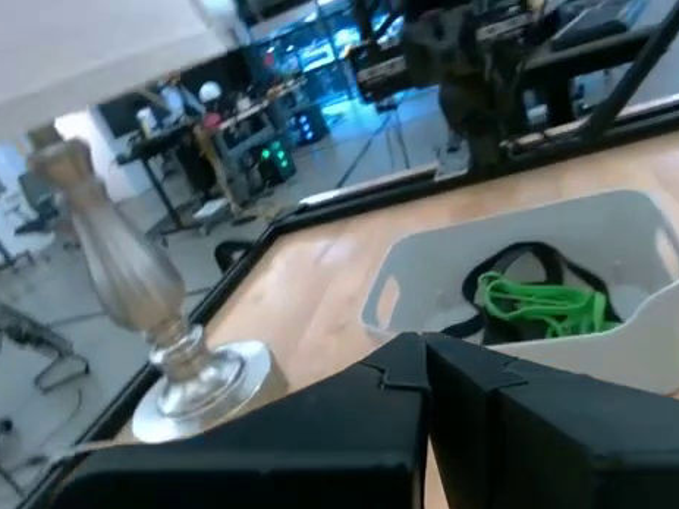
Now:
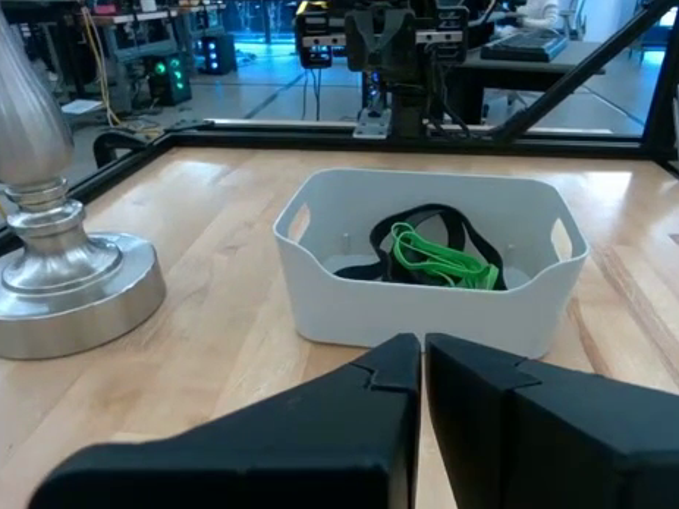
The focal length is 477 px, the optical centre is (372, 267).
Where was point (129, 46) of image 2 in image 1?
[237, 143]
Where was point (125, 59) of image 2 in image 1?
[235, 156]
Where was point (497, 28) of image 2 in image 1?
[566, 9]
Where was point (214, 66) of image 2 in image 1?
[310, 136]
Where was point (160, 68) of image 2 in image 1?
[265, 154]
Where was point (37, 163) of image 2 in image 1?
[160, 306]
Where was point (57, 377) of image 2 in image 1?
hidden
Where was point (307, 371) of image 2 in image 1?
hidden
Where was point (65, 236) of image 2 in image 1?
[196, 359]
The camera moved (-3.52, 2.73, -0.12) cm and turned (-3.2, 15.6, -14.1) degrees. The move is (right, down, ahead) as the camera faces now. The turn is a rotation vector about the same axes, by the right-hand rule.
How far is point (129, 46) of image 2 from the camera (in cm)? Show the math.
Match in image 1: (237, 143)
Lens distortion: small
Without the rotation = (237, 143) rotated by (3.2, -15.6, 14.1) degrees = (123, 47)
Parallax in x = 123 - 129 = -6 px, too small to triangulate
Depth by eye ≈ 364.4 cm
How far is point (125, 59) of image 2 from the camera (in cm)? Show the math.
Match in image 1: (235, 156)
Lens distortion: small
Without the rotation = (235, 156) rotated by (3.2, -15.6, 14.1) degrees = (117, 61)
Parallax in x = 117 - 125 = -8 px, too small to triangulate
Depth by eye ≈ 355.2 cm
